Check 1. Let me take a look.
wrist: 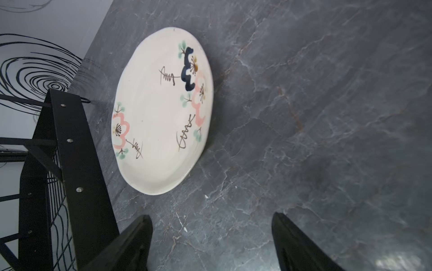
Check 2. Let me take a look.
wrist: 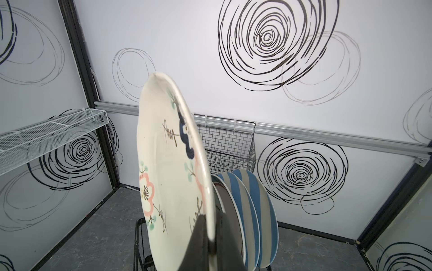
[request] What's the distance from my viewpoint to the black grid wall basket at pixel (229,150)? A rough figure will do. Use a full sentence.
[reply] The camera sees the black grid wall basket at pixel (229,150) at a depth of 601 millimeters.
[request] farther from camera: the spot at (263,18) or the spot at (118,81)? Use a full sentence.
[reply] When the spot at (263,18) and the spot at (118,81) are compared by camera distance, the farther is the spot at (118,81).
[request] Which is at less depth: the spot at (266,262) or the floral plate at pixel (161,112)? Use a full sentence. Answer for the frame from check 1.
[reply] Out of the spot at (266,262) and the floral plate at pixel (161,112), closest to the camera is the spot at (266,262).
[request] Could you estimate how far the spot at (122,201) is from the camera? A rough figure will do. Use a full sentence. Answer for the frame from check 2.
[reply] From the look of it, the spot at (122,201) is 727 millimeters from the camera.
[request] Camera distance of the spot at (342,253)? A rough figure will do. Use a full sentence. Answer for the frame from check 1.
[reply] Seen from the camera, the spot at (342,253) lies at a depth of 102 millimeters.
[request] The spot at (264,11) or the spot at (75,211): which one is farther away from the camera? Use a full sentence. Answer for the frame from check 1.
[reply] For the spot at (264,11) versus the spot at (75,211), the deeper object is the spot at (75,211).
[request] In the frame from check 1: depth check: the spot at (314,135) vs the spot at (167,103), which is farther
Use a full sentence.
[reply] Seen from the camera, of the spot at (314,135) and the spot at (167,103) the further one is the spot at (167,103).
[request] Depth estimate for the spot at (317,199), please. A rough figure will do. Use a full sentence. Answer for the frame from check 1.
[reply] The distance between the camera and the spot at (317,199) comes out to 111 millimeters.
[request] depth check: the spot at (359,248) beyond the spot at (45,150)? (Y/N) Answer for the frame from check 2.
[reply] Y.
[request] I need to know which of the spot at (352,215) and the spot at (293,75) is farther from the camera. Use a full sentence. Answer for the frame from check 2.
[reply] Comparing the spot at (352,215) with the spot at (293,75), the object at greater depth is the spot at (352,215).
